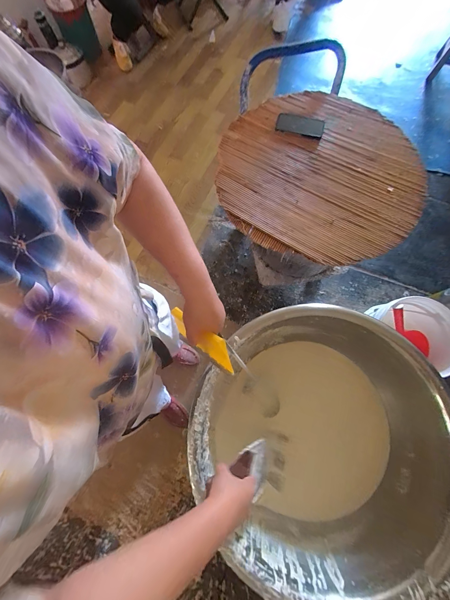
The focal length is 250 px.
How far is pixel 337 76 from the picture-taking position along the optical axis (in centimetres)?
93.1

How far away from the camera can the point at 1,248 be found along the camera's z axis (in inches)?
6.25

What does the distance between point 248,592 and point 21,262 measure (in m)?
0.827

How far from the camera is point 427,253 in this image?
1159 mm

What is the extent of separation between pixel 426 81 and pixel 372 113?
0.713m

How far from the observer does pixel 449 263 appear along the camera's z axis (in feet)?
3.754

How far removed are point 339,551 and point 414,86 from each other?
1.751 m

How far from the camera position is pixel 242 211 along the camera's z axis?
760 millimetres

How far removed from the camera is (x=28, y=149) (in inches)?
7.01

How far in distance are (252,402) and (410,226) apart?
0.631m

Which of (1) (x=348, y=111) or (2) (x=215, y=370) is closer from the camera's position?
(2) (x=215, y=370)

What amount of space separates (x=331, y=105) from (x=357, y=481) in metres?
1.098

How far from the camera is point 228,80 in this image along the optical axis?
5.535 ft

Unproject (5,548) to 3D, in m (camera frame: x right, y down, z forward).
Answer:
(-0.164, 0.186, 0.184)

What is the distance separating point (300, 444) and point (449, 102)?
1510 millimetres

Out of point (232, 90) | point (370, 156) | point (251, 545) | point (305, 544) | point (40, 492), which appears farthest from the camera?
point (232, 90)

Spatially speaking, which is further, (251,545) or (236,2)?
(236,2)

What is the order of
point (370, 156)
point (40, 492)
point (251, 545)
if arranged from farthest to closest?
point (370, 156) > point (251, 545) > point (40, 492)

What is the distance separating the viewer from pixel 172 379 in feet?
3.673

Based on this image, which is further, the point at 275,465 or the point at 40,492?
the point at 275,465

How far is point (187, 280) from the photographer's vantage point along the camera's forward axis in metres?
0.364

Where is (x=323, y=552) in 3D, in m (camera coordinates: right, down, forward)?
(0.217, 0.555, 0.542)

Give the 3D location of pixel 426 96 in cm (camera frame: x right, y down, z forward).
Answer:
(89.6, -90.3, 109.4)
